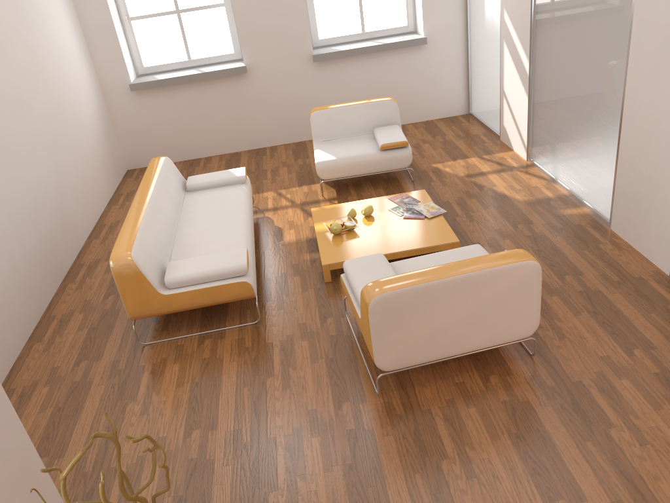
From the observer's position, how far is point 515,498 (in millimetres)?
2458

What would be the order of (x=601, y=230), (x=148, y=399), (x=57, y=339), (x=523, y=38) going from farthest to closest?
(x=523, y=38), (x=601, y=230), (x=57, y=339), (x=148, y=399)

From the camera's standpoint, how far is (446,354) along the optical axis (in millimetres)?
3025

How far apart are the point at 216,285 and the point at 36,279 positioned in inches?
63.5

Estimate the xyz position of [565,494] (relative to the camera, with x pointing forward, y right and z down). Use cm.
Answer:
(244, 97, 102)

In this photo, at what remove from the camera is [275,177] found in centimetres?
618

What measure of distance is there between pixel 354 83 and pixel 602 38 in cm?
336

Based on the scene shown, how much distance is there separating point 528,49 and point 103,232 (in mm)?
4263

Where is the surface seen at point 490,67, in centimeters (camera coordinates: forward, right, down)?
(627, 168, -199)

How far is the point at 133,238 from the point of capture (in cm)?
370

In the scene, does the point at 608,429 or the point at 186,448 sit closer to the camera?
the point at 608,429

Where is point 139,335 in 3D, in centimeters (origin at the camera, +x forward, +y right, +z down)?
(390, -132, 57)

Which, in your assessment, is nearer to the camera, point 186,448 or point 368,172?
point 186,448

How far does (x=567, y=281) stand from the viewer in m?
3.80

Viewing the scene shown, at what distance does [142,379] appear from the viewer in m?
3.49

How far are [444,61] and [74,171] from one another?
14.1 feet

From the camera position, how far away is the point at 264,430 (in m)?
2.99

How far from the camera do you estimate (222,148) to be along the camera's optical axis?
7103 mm

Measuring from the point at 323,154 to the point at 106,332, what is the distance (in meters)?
2.60

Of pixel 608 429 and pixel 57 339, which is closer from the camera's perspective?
pixel 608 429

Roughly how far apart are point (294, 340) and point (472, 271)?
131 cm

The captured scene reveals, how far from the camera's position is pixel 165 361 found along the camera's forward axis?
11.9ft

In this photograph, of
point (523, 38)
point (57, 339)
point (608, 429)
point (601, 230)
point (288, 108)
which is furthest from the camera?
point (288, 108)
